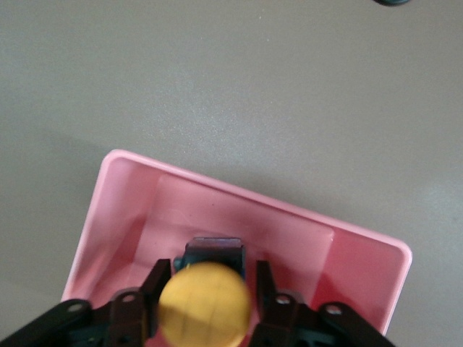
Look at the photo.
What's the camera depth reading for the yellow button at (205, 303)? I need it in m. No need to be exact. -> 0.12 meters
